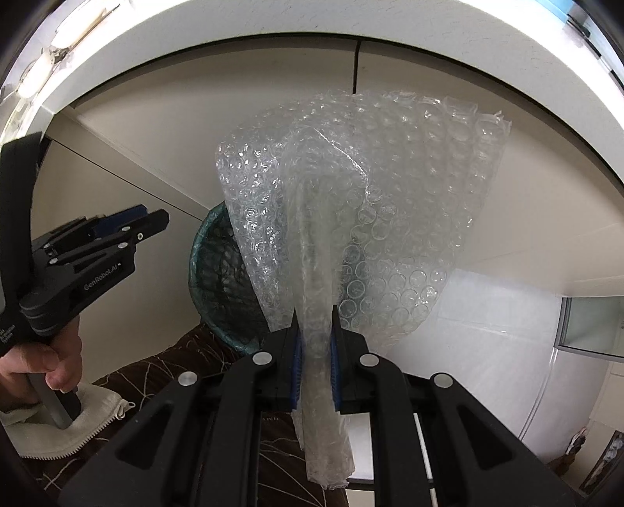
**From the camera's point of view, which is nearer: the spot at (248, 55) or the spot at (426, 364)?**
That would be the spot at (248, 55).

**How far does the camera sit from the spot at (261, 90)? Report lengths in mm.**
The camera is 157 mm from the spot at (261, 90).

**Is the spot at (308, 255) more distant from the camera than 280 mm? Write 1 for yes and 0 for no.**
0

